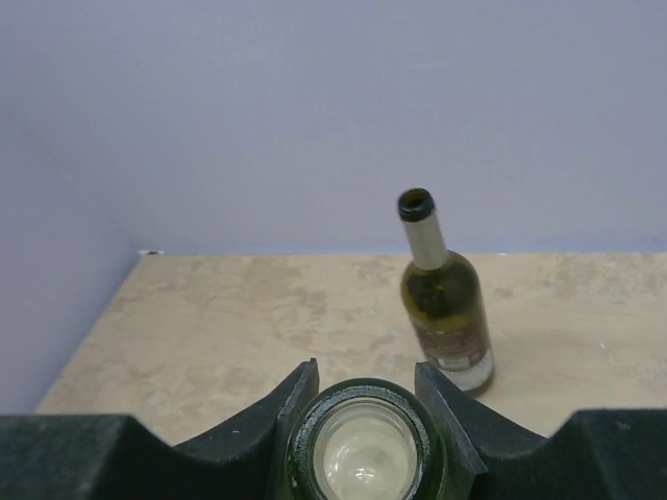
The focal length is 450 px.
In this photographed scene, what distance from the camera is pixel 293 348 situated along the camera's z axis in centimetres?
65.3

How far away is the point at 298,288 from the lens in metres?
0.729

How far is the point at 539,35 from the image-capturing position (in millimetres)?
423

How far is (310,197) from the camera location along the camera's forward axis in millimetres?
692

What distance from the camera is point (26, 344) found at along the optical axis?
2.548ft

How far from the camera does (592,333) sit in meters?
0.511

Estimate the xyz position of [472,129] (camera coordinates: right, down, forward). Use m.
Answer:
(0.164, -0.142, 0.522)

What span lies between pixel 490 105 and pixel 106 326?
72.6 cm

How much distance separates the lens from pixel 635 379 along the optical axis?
1.512ft

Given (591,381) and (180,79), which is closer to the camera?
(591,381)

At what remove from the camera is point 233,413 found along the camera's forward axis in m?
0.617

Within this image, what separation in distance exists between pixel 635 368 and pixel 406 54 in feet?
1.395

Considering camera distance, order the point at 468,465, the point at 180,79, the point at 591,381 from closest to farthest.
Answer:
1. the point at 468,465
2. the point at 591,381
3. the point at 180,79

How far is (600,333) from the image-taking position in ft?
1.665

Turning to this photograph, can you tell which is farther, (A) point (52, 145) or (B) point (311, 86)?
(A) point (52, 145)

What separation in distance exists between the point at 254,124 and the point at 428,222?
36.6cm

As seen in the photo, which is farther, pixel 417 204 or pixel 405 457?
pixel 417 204

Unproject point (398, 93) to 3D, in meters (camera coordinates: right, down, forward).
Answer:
(0.075, -0.180, 0.518)

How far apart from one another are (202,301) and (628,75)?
0.680 metres

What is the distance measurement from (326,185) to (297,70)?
174mm

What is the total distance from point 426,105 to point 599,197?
0.799 feet

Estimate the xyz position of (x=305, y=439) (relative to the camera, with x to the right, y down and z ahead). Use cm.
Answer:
(-0.6, 3.9, 9.3)

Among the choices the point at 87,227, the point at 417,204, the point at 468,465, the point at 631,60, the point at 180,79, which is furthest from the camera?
the point at 87,227
